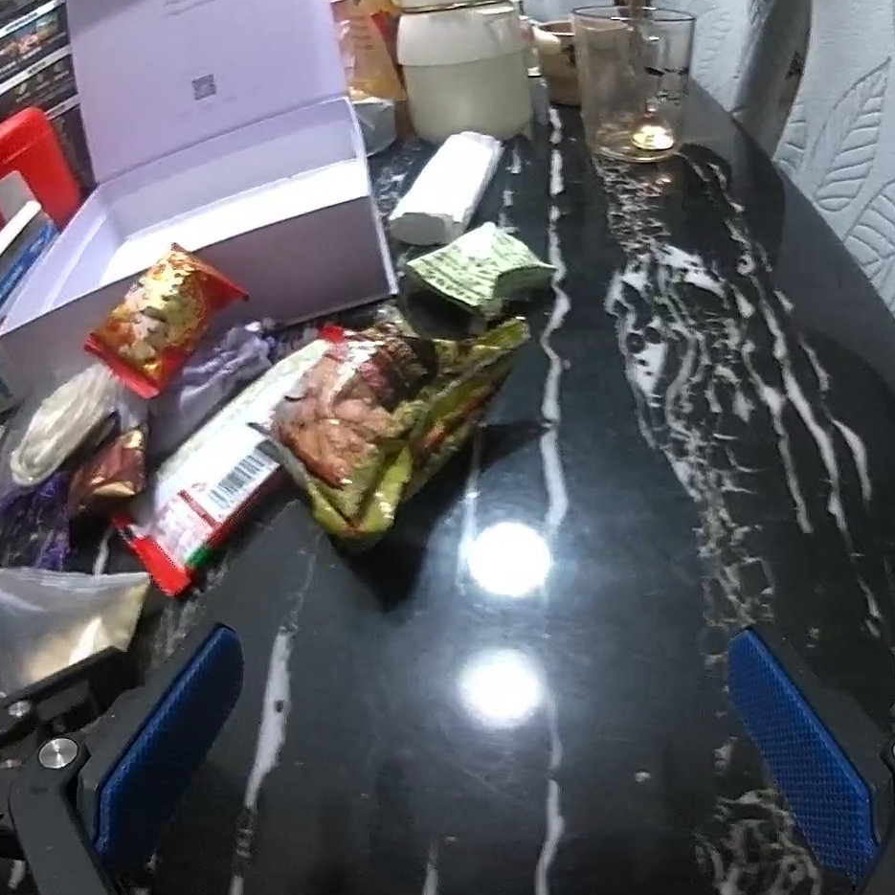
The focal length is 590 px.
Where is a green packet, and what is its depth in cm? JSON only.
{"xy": [389, 400], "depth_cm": 18.7}
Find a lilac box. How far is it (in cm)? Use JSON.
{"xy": [218, 115], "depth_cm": 37.4}
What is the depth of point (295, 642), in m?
0.175
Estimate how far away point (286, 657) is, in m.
0.172
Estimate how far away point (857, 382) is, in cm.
22.1
